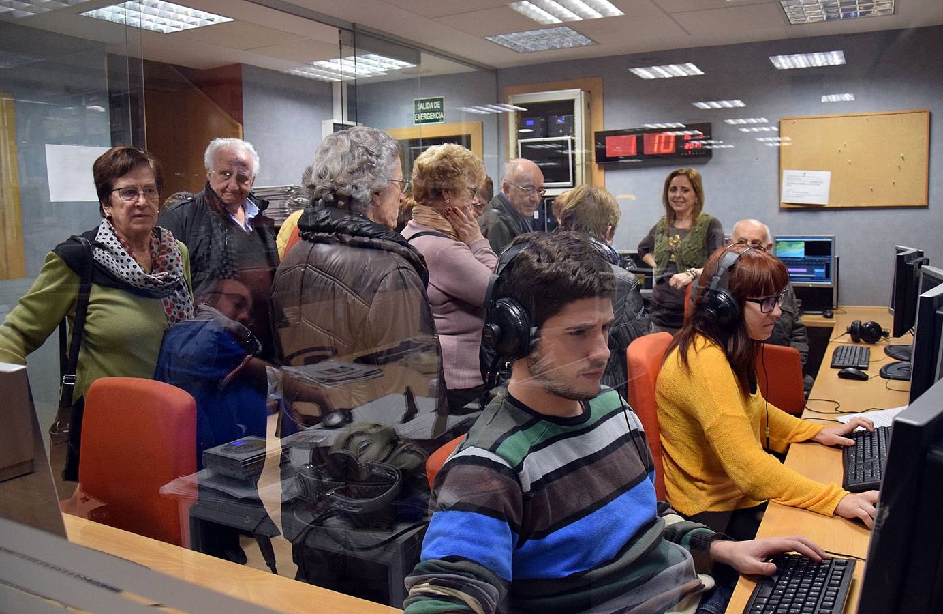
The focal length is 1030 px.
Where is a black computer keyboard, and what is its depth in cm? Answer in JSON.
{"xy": [864, 459], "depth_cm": 226.6}
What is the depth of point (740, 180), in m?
2.41
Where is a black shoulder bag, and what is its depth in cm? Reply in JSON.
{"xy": [68, 372], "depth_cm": 271.1}
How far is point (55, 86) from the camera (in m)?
2.99
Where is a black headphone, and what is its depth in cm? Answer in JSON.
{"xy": [507, 316], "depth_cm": 184.5}
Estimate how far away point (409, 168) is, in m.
2.41
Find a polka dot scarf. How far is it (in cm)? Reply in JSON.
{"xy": [159, 275], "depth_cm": 280.7}
